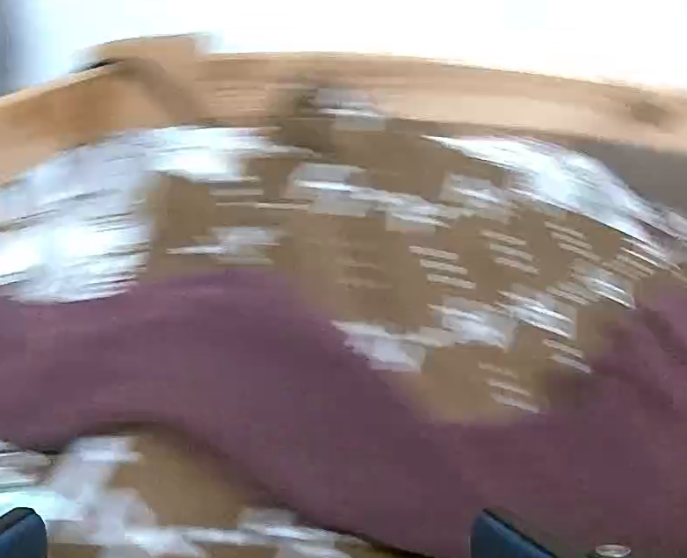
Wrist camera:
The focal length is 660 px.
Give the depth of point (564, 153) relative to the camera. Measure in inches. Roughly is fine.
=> 20
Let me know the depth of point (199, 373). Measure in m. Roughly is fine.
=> 0.24
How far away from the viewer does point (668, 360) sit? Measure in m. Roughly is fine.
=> 0.37
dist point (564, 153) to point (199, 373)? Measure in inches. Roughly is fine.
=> 16
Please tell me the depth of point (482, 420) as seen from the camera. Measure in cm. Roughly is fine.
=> 31
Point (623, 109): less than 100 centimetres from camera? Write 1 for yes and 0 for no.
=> 1
